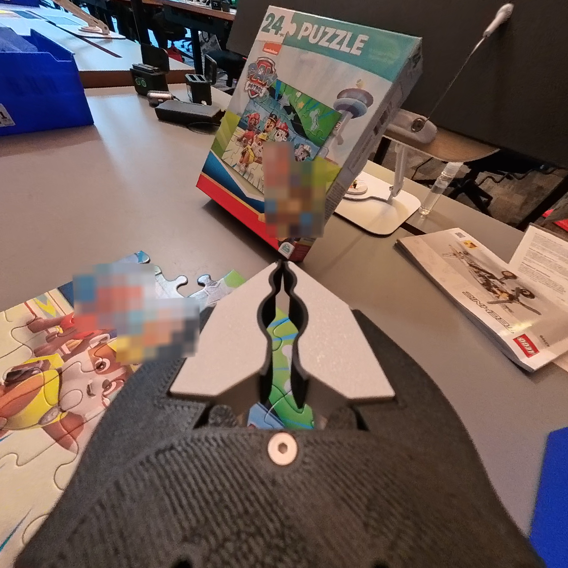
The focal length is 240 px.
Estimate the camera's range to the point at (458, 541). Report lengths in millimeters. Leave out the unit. 39
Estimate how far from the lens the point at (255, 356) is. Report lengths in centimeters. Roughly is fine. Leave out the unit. 7
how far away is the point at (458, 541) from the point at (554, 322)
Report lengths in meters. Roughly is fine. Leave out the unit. 0.35
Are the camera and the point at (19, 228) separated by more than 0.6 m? nope
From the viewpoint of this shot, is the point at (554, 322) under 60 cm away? yep
